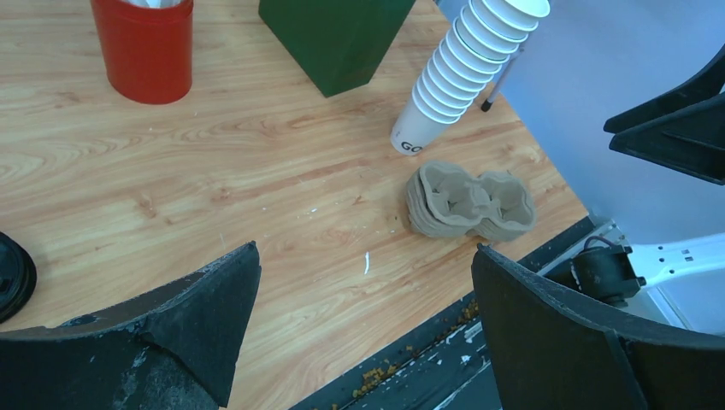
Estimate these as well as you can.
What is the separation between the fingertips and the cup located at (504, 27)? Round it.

40 cm

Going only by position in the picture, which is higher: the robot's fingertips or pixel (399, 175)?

pixel (399, 175)

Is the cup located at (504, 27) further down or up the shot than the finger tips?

up

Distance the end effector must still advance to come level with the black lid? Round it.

8 cm

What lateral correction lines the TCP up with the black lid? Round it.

31 cm left

